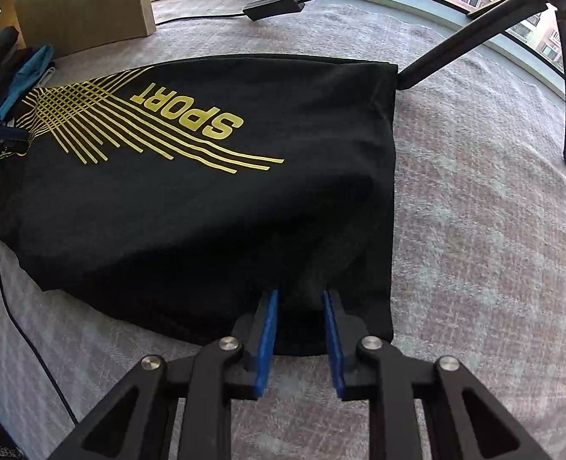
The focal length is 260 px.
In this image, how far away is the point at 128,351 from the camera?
12.9cm

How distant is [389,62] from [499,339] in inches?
9.22

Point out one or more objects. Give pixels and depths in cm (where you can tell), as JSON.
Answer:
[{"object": "power adapter", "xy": [273, 4], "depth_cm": 18.5}, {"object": "black tripod", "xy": [488, 25]}]

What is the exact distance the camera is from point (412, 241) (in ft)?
0.44

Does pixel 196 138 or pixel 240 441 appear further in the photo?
pixel 196 138

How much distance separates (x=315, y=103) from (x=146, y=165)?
0.408ft

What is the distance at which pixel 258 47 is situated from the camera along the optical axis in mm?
199

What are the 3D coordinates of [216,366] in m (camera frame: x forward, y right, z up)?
(0.068, -0.020, -0.040)

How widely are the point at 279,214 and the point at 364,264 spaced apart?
1.98 inches

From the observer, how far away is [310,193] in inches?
5.09

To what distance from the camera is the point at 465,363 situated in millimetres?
110

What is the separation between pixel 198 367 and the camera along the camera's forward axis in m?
0.07

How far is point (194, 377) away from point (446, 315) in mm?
130

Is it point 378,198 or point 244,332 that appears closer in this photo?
point 244,332

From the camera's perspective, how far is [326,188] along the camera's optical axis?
129mm

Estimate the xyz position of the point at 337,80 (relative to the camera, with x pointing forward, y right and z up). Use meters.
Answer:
(0.163, 0.038, 0.108)

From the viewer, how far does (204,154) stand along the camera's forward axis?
0.16 meters

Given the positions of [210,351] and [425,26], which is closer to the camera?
[210,351]
